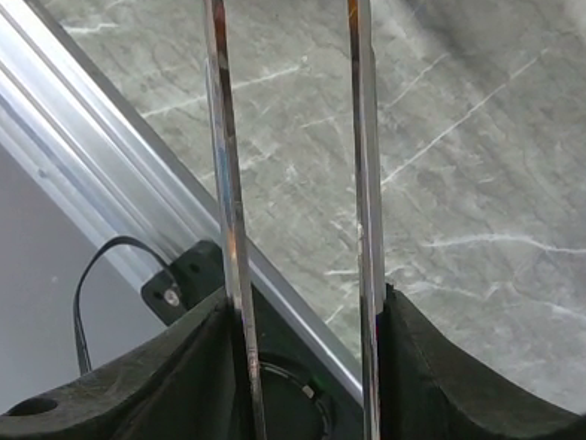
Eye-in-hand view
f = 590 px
Which is the more faraway one, the spot at [454, 20] or the spot at [164, 69]? Return JSON.
=> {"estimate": "spot at [164, 69]"}
Could you estimate how far the spot at [574, 401] is from the camera, in millimetres? Return JSON.
=> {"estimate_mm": 263}
What's the distance from my viewpoint to the spot at [500, 220], in millimetres? Return JSON.
=> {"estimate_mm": 235}
How far away does the spot at [196, 181] sit from the point where this was shot, in millimetres? Return JSON.
=> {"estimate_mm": 299}
Give the depth of the spot at [451, 360] relative to the camera. Use millimetres. Return JSON.
=> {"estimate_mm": 95}
How far does the camera sit from the spot at [474, 233], in millimetres? Return JSON.
=> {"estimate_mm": 244}
How far is the spot at [474, 233] located from the spot at [454, 20], in millimetres? Return JSON.
=> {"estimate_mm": 88}
how far is the spot at [574, 401] from the spot at [196, 181] in real life
Use millimetres. Return JSON.
=> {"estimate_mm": 211}
